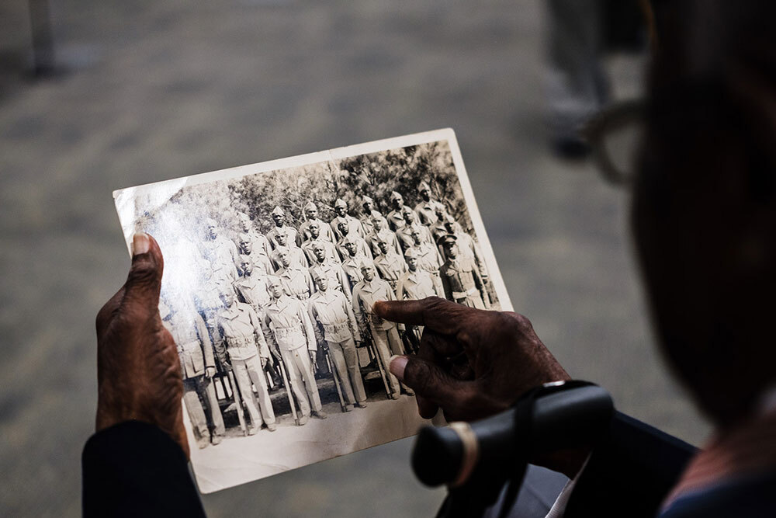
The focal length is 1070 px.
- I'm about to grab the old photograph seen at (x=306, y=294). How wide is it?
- The real width of the old photograph seen at (x=306, y=294) is roughly 10.0 in.
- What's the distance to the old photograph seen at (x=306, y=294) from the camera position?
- The estimated depth of the old photograph seen at (x=306, y=294) from the camera is 26.6 in.
